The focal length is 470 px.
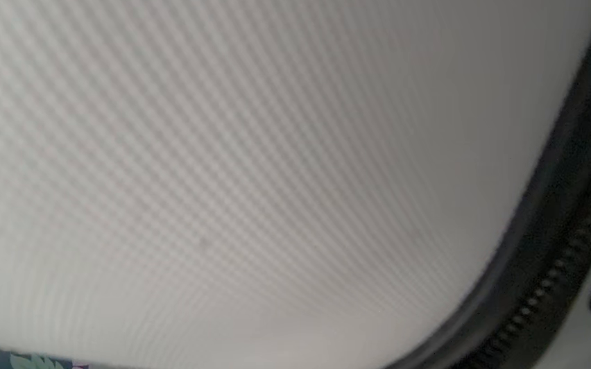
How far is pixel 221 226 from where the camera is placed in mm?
50

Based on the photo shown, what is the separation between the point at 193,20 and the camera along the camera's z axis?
45mm

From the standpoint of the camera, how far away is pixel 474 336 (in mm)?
81

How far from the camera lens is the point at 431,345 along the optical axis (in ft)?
0.271

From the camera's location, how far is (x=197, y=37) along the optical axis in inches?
1.79

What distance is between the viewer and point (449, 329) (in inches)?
3.18
